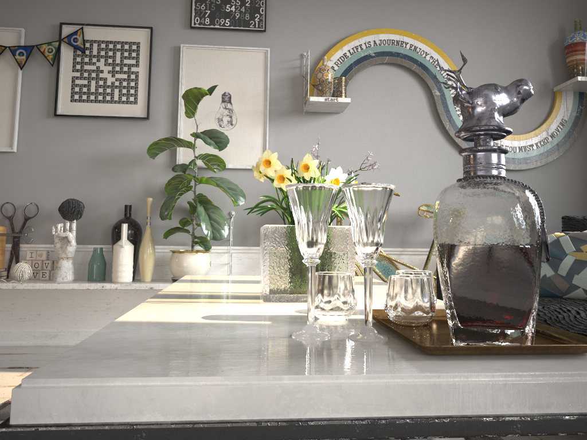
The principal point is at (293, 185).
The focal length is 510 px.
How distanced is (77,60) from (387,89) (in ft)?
6.62

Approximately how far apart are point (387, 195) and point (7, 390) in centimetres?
213

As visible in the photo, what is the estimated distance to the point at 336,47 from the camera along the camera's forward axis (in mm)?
3372

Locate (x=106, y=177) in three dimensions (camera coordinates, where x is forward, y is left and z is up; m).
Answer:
(3.18, 1.17, 0.05)

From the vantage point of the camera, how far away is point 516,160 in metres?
3.41

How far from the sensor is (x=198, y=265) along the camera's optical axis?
114 inches

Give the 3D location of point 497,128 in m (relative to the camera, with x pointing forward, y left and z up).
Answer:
(0.71, -0.29, 0.08)

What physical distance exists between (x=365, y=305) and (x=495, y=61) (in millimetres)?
3217

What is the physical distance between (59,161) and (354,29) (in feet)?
6.88

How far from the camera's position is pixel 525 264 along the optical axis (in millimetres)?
662

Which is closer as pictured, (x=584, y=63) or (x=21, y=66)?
(x=21, y=66)

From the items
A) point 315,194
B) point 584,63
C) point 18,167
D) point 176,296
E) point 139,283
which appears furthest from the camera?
point 584,63

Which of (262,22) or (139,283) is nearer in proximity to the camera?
(139,283)

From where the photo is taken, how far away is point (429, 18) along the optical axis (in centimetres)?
349

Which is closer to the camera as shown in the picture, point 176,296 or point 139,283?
point 176,296

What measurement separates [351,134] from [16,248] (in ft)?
7.19

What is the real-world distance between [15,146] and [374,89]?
7.58 feet

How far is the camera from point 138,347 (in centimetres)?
67

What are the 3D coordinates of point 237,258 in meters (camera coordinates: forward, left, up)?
(3.20, 0.35, -0.46)

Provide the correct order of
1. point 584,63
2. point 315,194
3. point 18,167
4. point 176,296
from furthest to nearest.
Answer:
point 584,63, point 18,167, point 176,296, point 315,194

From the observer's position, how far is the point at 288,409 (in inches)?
20.8

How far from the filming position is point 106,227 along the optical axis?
10.3 ft

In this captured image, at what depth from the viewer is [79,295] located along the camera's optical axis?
3.09 meters
